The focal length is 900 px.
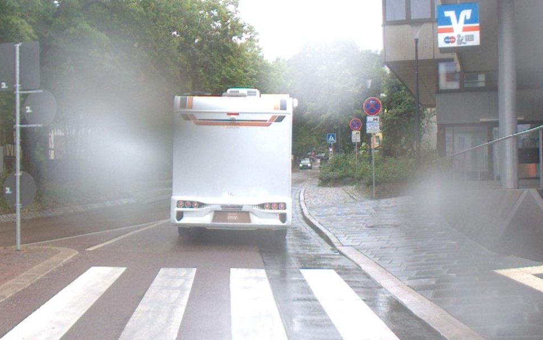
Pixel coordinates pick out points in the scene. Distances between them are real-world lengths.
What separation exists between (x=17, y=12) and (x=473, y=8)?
11.7 metres

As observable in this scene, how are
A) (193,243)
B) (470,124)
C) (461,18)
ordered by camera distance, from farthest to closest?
(470,124) → (461,18) → (193,243)

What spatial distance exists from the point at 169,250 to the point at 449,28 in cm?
1061

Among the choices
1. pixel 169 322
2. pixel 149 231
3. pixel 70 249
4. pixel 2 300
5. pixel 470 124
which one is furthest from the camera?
pixel 470 124

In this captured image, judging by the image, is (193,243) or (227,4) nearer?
(193,243)

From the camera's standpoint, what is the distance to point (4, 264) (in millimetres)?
13074

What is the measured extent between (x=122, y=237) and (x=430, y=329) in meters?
10.4

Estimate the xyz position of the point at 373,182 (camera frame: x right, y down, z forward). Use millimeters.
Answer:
(3644, 437, 32541)

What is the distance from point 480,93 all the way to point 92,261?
107 feet

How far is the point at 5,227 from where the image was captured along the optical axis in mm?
21654

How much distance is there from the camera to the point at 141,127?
57436 mm

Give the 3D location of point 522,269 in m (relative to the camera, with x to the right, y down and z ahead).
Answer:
(3.20, 1.21, 11.63)

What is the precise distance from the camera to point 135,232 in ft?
63.1

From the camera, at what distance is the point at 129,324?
8432 mm

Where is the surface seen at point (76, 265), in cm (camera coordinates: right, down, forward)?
(-287, 134, 1320)

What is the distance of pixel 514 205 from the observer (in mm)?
14383

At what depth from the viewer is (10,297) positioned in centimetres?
1000

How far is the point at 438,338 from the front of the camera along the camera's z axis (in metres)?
7.91

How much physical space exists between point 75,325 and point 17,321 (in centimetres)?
72

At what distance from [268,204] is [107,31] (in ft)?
43.6

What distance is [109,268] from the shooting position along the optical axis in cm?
1285

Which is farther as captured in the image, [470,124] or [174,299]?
[470,124]

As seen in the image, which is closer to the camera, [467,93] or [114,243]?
[114,243]
